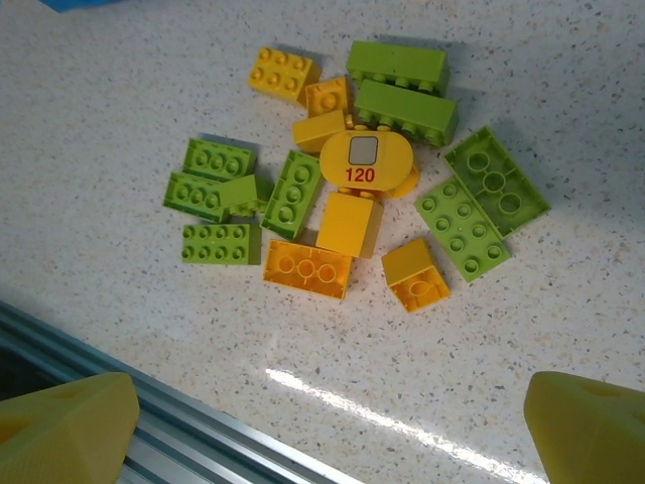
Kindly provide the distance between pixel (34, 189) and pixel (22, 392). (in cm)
21.3 cm
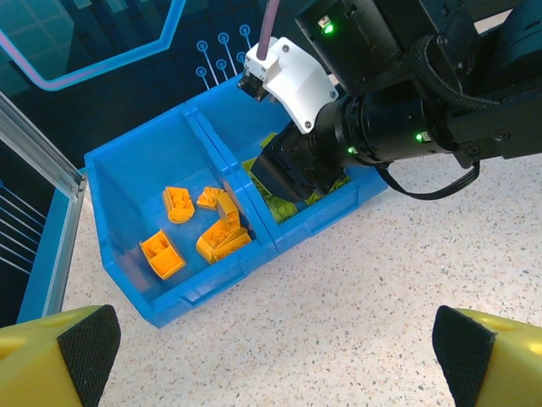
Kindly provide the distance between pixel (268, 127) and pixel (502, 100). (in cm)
40.0 cm
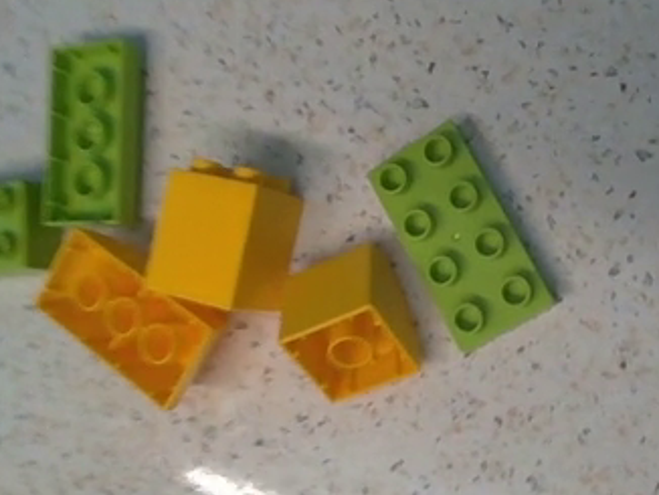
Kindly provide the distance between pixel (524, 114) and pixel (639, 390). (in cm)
8.9 cm
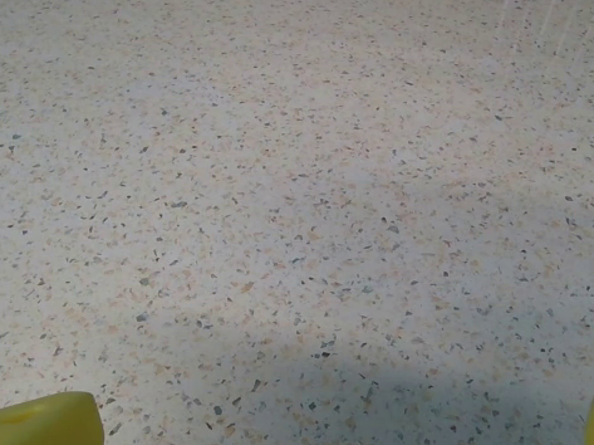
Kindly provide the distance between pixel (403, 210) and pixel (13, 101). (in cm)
23.4 cm
